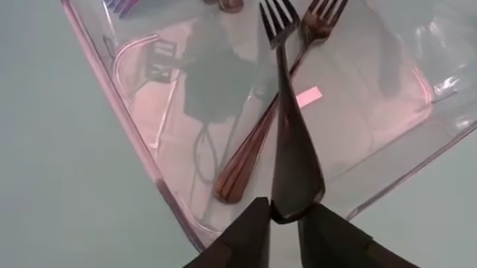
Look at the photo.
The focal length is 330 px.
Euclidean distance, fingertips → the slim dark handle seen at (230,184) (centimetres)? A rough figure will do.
The gap is 10 centimetres.
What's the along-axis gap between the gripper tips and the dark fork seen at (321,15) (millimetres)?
Around 176 millimetres to go.
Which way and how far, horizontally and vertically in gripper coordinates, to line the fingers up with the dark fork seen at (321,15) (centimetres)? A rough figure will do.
Move 4 centimetres right and 7 centimetres up.
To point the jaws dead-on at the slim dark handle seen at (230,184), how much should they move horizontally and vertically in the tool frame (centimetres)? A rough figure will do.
It's 2 centimetres left and 3 centimetres down.
